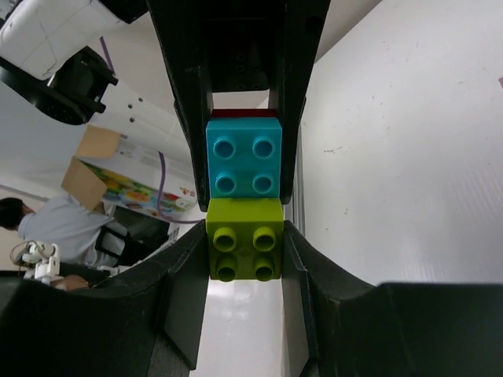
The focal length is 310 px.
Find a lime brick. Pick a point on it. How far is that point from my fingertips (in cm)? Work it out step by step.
Where the fingertips would meet: at (246, 225), depth ~ 14.9 cm
Lime brick: at (244, 227), depth ~ 12.4 cm
Forward = object depth - fingertip depth = 12.4 - 14.9 = -2.5 cm
Right of the fingertips ~ 0.0 cm
Down from the fingertips ~ -0.3 cm
Total distance = sqrt(forward**2 + right**2 + down**2) = sqrt((-2.5)**2 + 0.0**2 + (-0.3)**2) = 2.5 cm
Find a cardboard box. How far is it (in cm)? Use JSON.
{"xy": [114, 170], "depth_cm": 82.0}
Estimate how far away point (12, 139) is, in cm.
225.9
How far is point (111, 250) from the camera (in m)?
2.331
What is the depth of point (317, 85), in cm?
64.3
